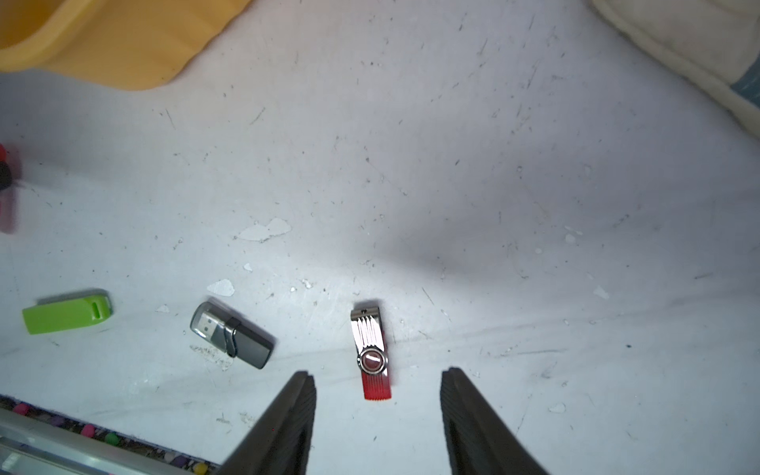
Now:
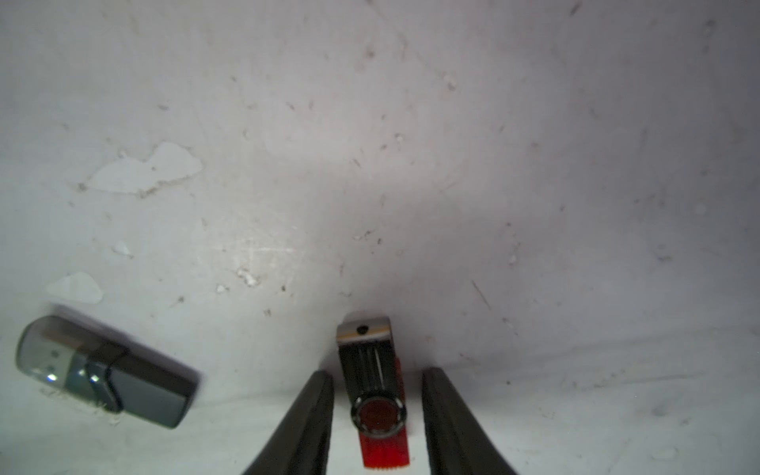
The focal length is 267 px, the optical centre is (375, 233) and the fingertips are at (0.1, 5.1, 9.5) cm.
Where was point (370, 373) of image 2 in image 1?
[368, 334]
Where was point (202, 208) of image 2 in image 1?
[288, 248]
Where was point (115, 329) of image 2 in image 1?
[236, 311]
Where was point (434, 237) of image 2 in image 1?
[401, 264]
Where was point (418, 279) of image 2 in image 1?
[393, 286]
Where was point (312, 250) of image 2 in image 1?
[339, 269]
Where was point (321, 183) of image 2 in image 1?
[344, 237]
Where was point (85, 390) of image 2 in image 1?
[221, 342]
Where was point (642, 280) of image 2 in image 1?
[515, 289]
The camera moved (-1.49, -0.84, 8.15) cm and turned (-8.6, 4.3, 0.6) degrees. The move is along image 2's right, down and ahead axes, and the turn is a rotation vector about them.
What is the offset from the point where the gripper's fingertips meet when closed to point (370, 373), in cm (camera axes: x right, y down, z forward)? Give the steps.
In image 1: (368, 334)
Lens distortion: small
Corrected for the turn = (368, 334) rotated by (8.6, -4.3, -0.6) degrees = (349, 291)
Shift in y = 291 - 373 = -82 px
Pixels from centre = 291 - 233 = 58 px
Depth = (focal length * move down - pixels from centre * move ahead) / shift = (267 * (-0.84) - 58 * 8.15) / (-82) = (-224.28 - 472.7) / (-82) = -696.98 / (-82) = 8.5 cm
Right of the camera: about -0.2 cm
Down from the camera: about 4.2 cm
From the fingertips = (right, down, depth) - fingertips = (-0.2, 4.2, 8.5) - (0.1, 5.1, 9.5) = (-0.3, -0.9, -1.0) cm
Is that point where the fingertips would close? maybe
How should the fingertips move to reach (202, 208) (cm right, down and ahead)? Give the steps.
In image 1: (288, 248)
Lens distortion: small
Corrected for the turn = (288, 248) rotated by (8.6, -4.3, -0.6) degrees = (265, 209)
Shift in x = 265 - 202 = 63 px
Pixels from centre = 265 - 375 = -110 px
Depth = (focal length * move right - pixels from centre * move ahead) / shift = (267 * (-1.49) - (-110) * 8.15) / 63 = (-397.83 - (-896.5)) / 63 = 498.67 / 63 = 7.9 cm
Right of the camera = (x - centre x) * depth / focal length = (202 - 375) * 7.9 / 267 = -5.1 cm
Down from the camera = (y - centre y) * depth / focal length = (208 - 233) * 7.9 / 267 = -0.7 cm
From the fingertips = (right, down, depth) - fingertips = (-5.1, -0.7, 7.9) - (0.1, 5.1, 9.5) = (-5.2, -5.8, -1.6) cm
Is that point where the fingertips would close? no
